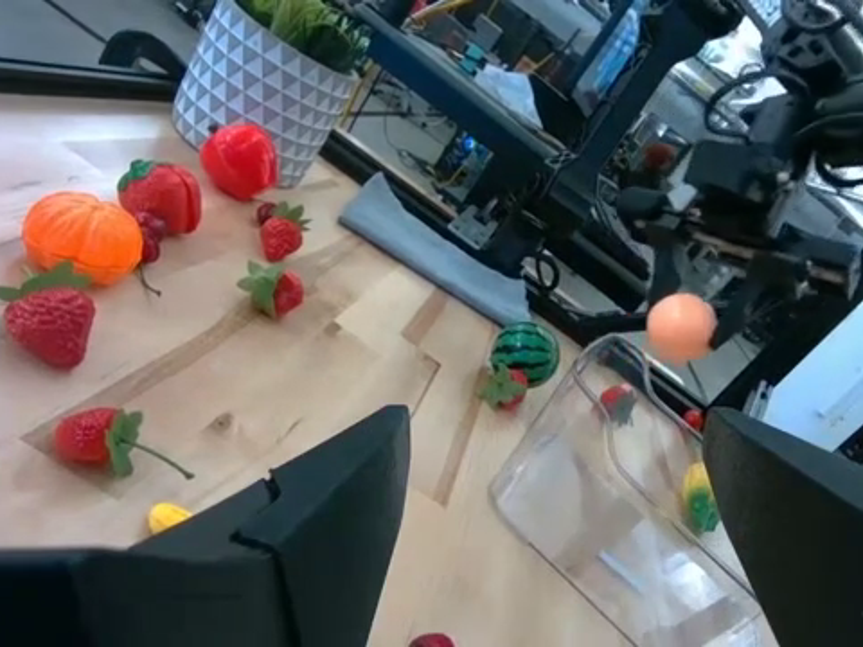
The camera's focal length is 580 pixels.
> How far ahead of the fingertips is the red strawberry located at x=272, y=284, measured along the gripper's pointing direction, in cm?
Still 22.0 cm.
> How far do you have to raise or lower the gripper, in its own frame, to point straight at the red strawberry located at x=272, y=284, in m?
Move the gripper 0.033 m down.
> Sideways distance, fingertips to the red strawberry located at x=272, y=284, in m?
My estimate is 0.143 m left.
